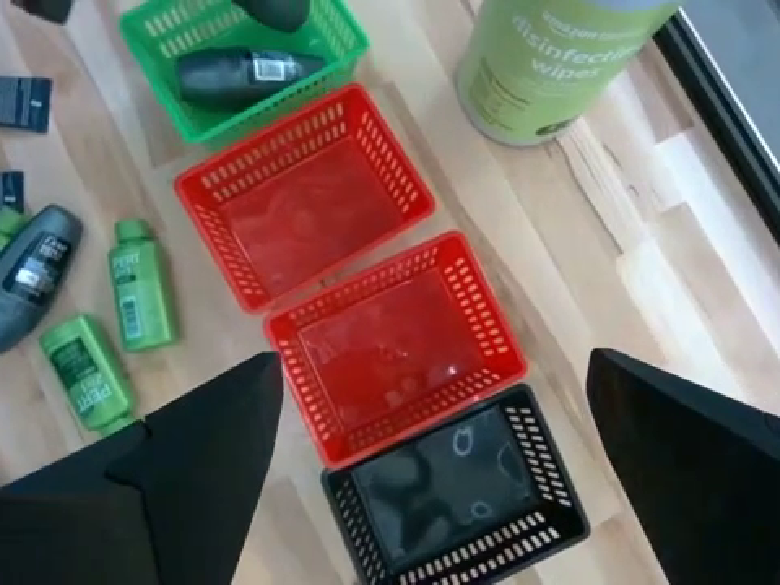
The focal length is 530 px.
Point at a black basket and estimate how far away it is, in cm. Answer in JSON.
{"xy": [459, 486], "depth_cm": 40.1}
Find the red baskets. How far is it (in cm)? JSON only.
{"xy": [400, 351], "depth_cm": 41.4}
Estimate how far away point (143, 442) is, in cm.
6.7
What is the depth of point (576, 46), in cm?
30.1
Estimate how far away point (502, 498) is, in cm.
40.2
